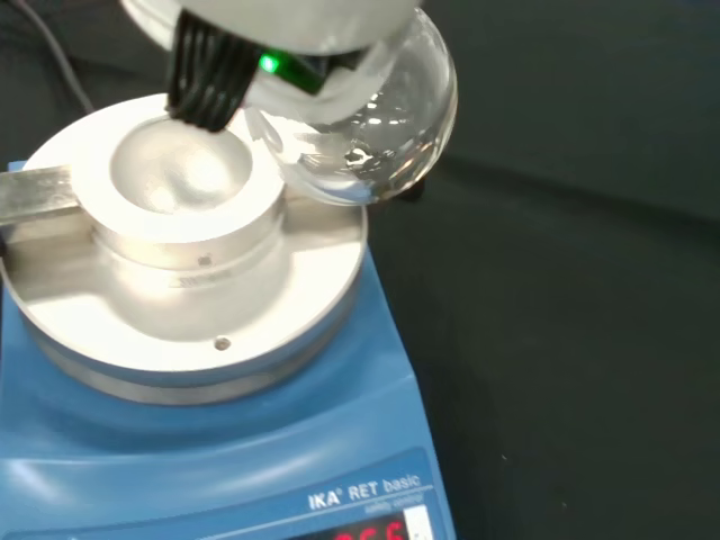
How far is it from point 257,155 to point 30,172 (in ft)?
0.27

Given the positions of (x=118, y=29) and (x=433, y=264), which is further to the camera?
(x=118, y=29)

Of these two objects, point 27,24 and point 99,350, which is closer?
point 99,350

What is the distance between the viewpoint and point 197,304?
254 millimetres

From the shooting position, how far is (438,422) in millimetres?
335

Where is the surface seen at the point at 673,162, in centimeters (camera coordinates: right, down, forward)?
(20.7, -7.3, 46.4)

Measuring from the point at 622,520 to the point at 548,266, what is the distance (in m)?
0.14

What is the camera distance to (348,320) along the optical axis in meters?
0.30

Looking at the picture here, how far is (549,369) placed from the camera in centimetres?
36.0

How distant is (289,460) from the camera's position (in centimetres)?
25.3

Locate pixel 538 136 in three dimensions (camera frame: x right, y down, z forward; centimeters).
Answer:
(11.8, -9.1, 46.4)

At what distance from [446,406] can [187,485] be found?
14.2cm

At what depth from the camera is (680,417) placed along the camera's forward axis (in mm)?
353

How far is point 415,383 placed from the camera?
278mm

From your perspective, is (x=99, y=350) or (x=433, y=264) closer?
(x=99, y=350)

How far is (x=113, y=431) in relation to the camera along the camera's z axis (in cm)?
25.4

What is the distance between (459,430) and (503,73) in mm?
281

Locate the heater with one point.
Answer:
(191, 260)
